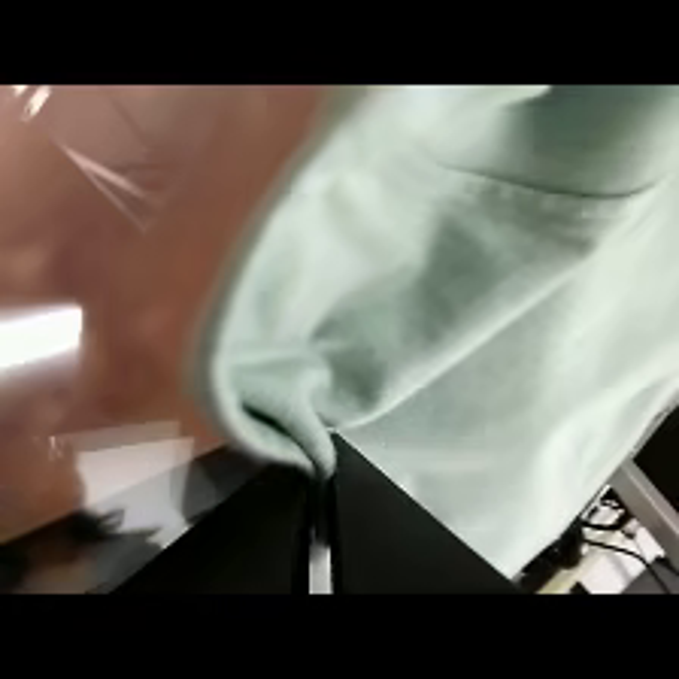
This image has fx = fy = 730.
Check whether the distance from the camera to the spot at [610, 492] is below 30 cm.
no
